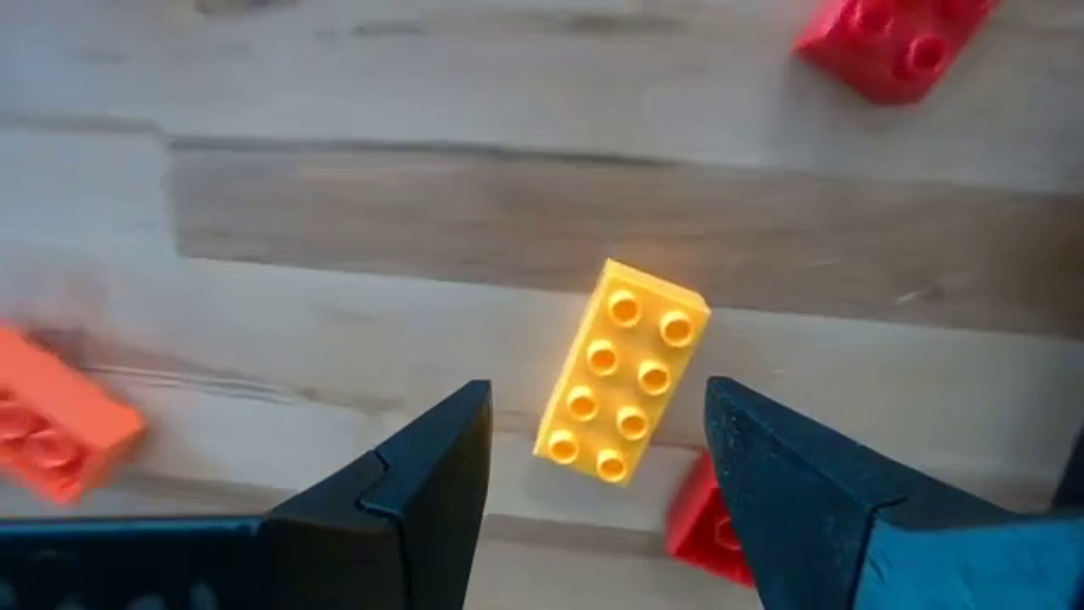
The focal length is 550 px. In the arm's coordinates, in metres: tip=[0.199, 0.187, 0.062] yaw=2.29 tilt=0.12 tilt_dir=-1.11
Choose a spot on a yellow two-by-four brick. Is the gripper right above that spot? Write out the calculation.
Yellow two-by-four brick: pixel (646, 319)
Going straight down, the gripper lands at: (609, 313)
Offset right in the picture ~ 0.011 m
Offset up in the picture ~ -0.001 m
Picture right, in the arm's axes = (cos(yaw), sin(yaw)) = (cos(2.29), sin(2.29)) = (-0.659, 0.752)
Picture up, in the arm's axes = (-sin(yaw), cos(yaw)) = (-0.752, -0.659)
Move = offset right * picture right + offset up * picture up = 0.011 * (-0.659, 0.752) + (-0.001) * (-0.752, -0.659) = (-0.006, 0.009) m
Target = tip + move = (0.199, 0.187) + (-0.006, 0.009) = (0.193, 0.196) m
Length of the move = sqrt((-0.006)**2 + 0.009**2) = 0.011 m
Lined up (within 0.02 m)? 0.011 < 0.02, so yes
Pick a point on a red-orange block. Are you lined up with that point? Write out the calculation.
Red-orange block: pixel (70, 431)
Going straight down, the gripper lands at: (609, 313)
Offset right in the picture ~ -0.176 m
Offset up in the picture ~ -0.046 m
Picture right, in the arm's axes = (cos(yaw), sin(yaw)) = (cos(2.29), sin(2.29)) = (-0.659, 0.752)
Picture up, in the arm's axes = (-sin(yaw), cos(yaw)) = (-0.752, -0.659)
Move = offset right * picture right + offset up * picture up = -0.176 * (-0.659, 0.752) + (-0.046) * (-0.752, -0.659) = (0.151, -0.102) m
Target = tip + move = (0.199, 0.187) + (0.151, -0.102) = (0.350, 0.085) m
Length of the move = sqrt(0.151**2 + (-0.102)**2) = 0.182 m
Lined up (within 0.02 m)? 0.182 >= 0.02, so no
